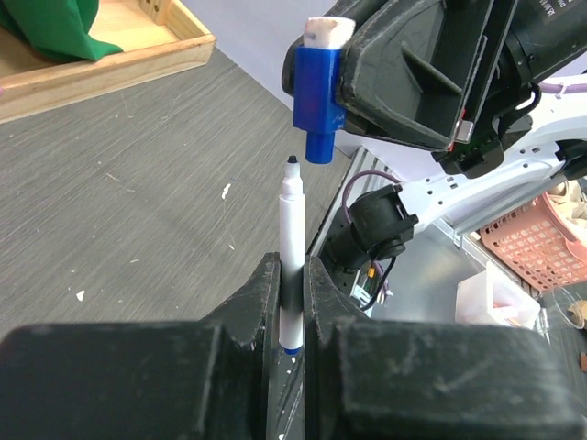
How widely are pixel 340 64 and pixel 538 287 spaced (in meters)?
1.00

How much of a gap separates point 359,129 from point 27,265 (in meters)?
0.35

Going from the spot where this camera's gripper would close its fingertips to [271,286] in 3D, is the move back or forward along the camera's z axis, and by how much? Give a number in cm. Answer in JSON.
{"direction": "back", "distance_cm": 3.9}

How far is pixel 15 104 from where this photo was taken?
15.56 inches

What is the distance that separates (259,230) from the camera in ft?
1.71

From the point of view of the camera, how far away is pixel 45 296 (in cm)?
34.0

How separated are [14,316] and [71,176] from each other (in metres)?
0.17

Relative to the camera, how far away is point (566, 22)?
199mm

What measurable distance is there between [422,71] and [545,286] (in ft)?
3.13

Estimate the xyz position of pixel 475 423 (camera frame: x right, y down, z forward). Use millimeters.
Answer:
(15, 17, 30)

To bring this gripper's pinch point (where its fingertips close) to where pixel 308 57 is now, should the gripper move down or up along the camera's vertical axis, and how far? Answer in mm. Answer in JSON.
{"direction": "up", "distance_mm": 61}

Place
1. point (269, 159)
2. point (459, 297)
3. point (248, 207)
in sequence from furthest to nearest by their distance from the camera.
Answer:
point (459, 297) > point (269, 159) > point (248, 207)

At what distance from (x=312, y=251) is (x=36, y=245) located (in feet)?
1.14

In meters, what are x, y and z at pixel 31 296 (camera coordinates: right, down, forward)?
(-0.247, 0.071, 0.334)

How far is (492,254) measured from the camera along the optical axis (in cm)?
86.1

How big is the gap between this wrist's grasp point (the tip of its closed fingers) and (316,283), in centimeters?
4.1

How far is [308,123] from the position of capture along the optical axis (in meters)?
0.10

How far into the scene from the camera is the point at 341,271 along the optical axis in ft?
1.81

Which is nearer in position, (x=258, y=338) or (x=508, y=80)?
(x=258, y=338)

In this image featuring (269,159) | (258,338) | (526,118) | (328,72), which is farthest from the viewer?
(269,159)

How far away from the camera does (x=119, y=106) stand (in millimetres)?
500

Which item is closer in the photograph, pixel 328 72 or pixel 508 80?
pixel 328 72

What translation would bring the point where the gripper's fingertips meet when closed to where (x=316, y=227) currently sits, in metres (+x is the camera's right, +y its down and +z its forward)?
(0.040, -0.007, 0.439)

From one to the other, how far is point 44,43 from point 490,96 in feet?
1.54

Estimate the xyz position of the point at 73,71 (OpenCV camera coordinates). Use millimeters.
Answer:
(-264, -181, 425)

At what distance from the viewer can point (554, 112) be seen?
32.1 cm

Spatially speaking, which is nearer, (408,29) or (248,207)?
(408,29)
